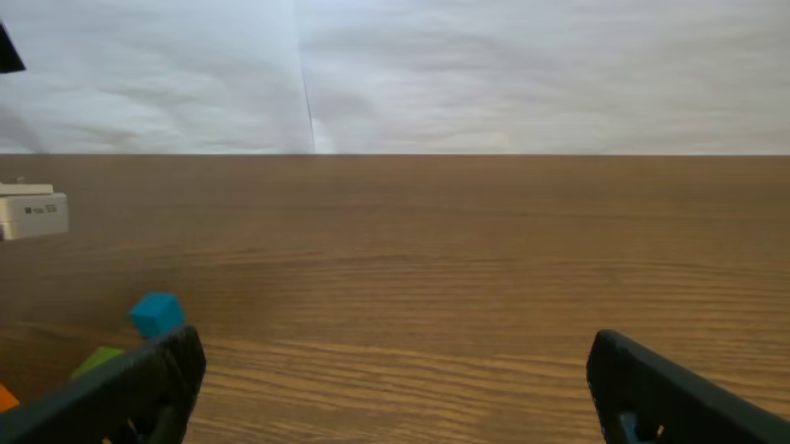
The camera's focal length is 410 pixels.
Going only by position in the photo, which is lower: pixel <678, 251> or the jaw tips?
the jaw tips
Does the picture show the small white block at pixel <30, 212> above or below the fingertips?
above
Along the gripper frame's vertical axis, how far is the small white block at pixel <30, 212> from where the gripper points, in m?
0.026 down
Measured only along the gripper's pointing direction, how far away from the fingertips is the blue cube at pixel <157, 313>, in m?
0.181
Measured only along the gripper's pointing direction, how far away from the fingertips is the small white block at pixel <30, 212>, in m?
0.124
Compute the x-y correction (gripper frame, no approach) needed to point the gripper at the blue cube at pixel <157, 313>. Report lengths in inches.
7.8 left / 5.8 down
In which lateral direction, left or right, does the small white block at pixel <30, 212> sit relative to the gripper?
left
